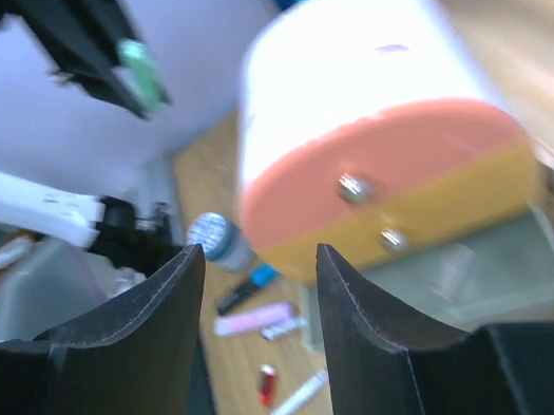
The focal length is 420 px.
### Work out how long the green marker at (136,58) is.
Looks like 2.1 in.

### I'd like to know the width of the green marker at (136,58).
It's about 0.7 in across.

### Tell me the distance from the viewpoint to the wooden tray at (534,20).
I'd estimate 20.4 in.

